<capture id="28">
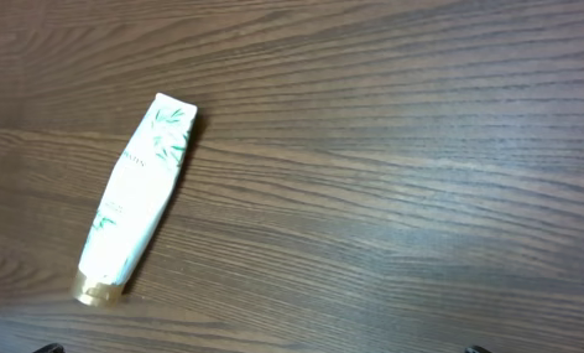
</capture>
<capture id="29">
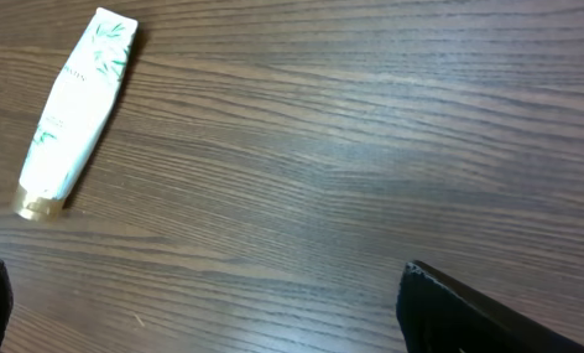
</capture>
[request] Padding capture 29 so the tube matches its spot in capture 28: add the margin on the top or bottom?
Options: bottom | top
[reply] top
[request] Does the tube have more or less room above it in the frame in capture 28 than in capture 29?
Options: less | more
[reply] more
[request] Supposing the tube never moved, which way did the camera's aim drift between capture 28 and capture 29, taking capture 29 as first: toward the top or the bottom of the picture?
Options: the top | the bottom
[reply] the top
